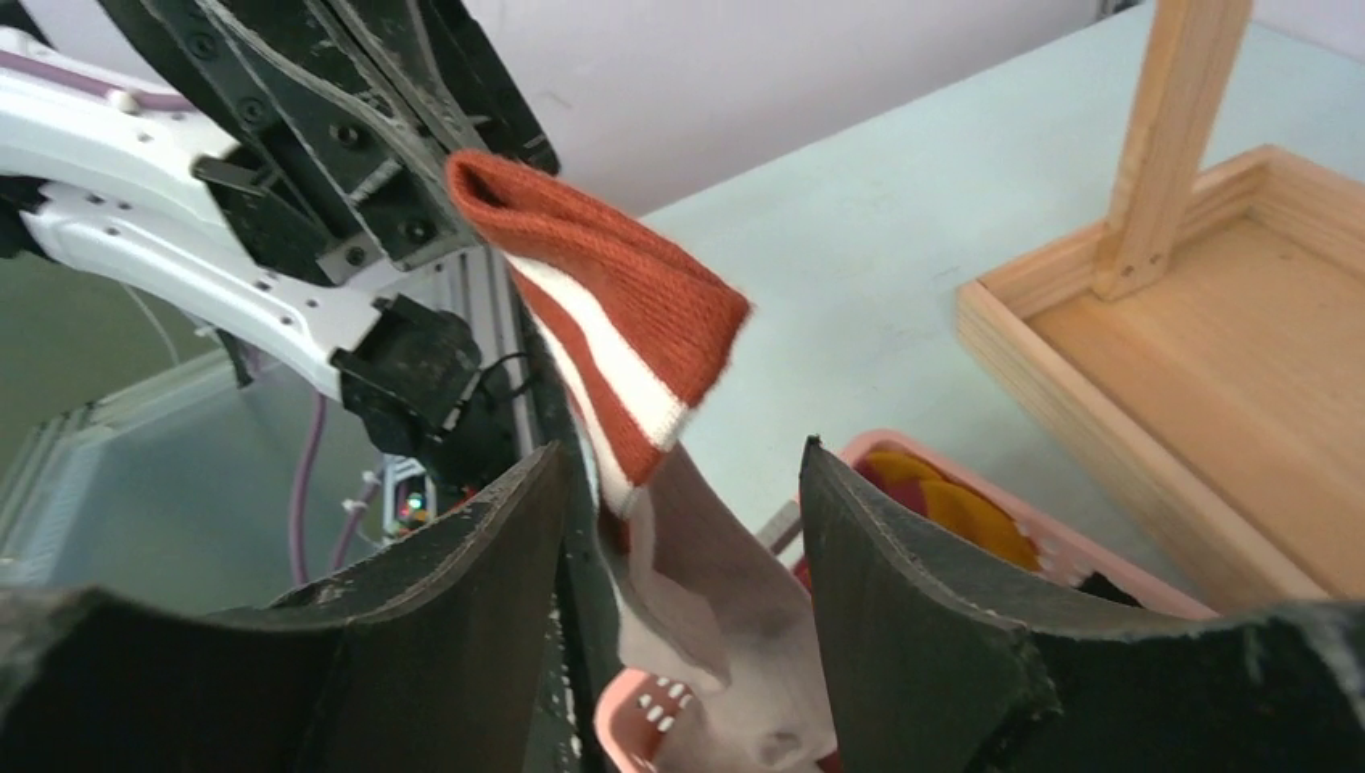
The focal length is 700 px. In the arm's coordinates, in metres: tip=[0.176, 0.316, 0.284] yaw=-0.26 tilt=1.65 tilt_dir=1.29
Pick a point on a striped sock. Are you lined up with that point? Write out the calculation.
Striped sock: at (620, 308)
Spot straight below the gripper: (681, 465)
Error right in the picture: about 0.002 m
Error up in the picture: about 0.001 m
Picture right, in the arm's axes = (cos(yaw), sin(yaw)) = (cos(-0.26), sin(-0.26)) = (0.966, -0.257)
Picture up, in the arm's axes = (-sin(yaw), cos(yaw)) = (0.257, 0.966)
Move = error right * picture right + error up * picture up = 0.002 * (0.966, -0.257) + 0.001 * (0.257, 0.966) = (0.002, 0.000) m
Goal = tip + move = (0.176, 0.316) + (0.002, 0.000) = (0.178, 0.316) m
Length of the move = sqrt(0.002^2 + 0.000^2) = 0.002 m
Lined up (within 0.02 m)? 0.002 < 0.02, so yes
